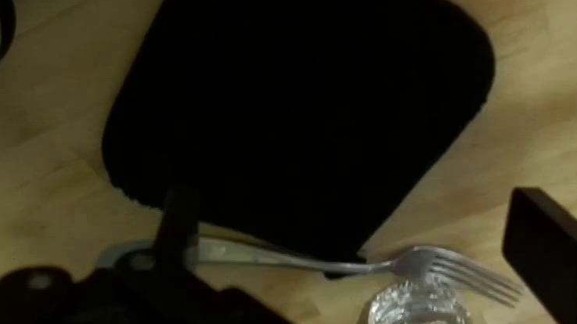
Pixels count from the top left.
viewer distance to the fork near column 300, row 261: 33.5 cm
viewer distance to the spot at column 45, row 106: 26.3 cm
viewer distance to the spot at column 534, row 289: 15.2 cm
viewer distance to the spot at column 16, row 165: 28.5 cm
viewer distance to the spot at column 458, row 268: 35.9 cm
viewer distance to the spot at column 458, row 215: 33.3 cm
